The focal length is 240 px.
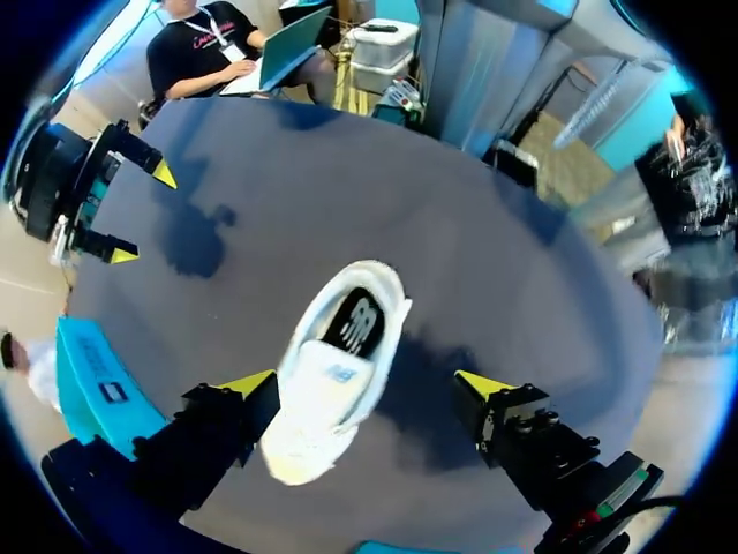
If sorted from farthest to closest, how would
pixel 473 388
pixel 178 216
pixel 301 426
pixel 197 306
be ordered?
pixel 178 216 → pixel 197 306 → pixel 301 426 → pixel 473 388

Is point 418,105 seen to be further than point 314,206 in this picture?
Yes

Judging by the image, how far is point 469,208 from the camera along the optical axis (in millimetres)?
317

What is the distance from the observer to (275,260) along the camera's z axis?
31.4cm

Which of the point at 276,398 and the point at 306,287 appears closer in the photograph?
the point at 276,398

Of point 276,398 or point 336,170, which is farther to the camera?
point 336,170

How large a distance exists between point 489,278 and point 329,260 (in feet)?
0.707

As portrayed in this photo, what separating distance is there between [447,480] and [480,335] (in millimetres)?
224

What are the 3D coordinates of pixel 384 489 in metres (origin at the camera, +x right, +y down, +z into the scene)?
(0.025, 0.296, 0.255)

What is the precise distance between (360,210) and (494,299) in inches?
8.57

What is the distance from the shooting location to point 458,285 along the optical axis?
0.301 m

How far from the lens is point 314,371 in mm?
203

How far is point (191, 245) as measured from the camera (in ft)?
1.066

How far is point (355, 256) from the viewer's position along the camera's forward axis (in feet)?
1.021

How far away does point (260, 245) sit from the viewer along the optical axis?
31.9cm

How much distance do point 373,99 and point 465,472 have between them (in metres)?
1.817

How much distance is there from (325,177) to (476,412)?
0.343 meters

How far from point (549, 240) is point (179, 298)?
1.983 ft

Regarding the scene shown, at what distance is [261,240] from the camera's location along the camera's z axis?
32.0 centimetres

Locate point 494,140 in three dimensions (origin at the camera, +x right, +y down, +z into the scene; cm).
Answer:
(39.7, -44.5, 59.3)

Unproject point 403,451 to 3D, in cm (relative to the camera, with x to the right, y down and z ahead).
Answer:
(4.8, 22.5, 26.6)

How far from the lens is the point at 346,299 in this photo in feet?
0.849

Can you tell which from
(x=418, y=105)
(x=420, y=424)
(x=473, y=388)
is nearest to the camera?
(x=473, y=388)
